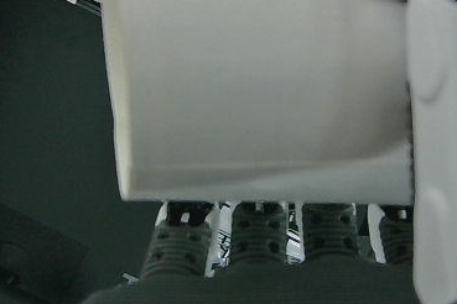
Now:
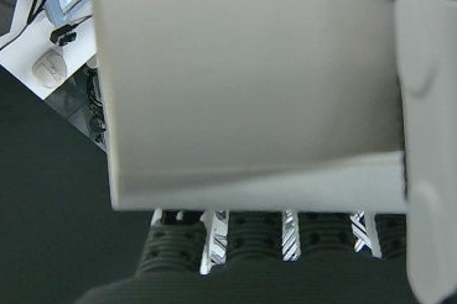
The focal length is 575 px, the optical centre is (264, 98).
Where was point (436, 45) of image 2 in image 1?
moved
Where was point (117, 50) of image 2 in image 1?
moved
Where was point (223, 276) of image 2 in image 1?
on the gripper
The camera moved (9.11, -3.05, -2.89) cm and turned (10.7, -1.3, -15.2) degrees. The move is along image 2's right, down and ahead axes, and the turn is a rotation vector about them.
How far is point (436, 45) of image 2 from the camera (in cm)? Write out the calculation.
In image 1: it moved, so can't triangulate
Depth ≈ 7.3 cm
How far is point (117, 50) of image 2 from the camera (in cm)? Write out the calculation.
In image 1: it moved, so can't triangulate
Depth ≈ 10.2 cm
